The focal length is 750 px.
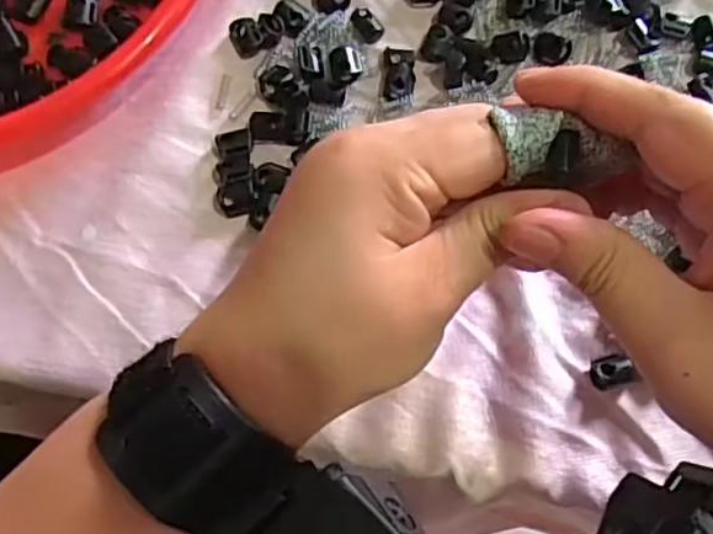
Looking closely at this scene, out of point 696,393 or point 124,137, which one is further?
point 124,137

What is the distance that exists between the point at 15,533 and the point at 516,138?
0.175 metres

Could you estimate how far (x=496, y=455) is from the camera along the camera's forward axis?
0.277 m

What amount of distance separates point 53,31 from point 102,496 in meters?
0.219

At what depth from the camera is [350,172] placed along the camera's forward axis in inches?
8.19

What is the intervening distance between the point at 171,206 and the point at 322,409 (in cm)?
13.9

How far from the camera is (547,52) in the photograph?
1.035 ft

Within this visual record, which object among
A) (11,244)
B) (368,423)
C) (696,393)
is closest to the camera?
(696,393)

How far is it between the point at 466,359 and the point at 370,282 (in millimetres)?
97

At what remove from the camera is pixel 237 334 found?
0.209m

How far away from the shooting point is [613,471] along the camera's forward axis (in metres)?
0.273

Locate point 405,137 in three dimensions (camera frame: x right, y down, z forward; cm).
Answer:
(1.4, -3.8, 21.7)

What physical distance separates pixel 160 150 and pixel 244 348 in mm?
140

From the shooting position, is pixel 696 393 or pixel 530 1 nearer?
pixel 696 393

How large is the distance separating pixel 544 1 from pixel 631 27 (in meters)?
0.039

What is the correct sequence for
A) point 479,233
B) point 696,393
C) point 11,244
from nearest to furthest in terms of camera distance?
point 696,393 < point 479,233 < point 11,244

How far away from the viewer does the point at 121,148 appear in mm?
319

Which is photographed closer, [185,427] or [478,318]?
[185,427]

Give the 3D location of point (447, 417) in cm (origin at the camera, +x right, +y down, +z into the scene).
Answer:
(3.4, 5.7, 28.0)

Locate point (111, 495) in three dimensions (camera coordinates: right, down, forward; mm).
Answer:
(-65, 61, 204)

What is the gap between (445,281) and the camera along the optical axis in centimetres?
21.0

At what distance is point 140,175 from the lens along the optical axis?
0.315m

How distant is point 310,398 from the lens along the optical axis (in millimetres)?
206
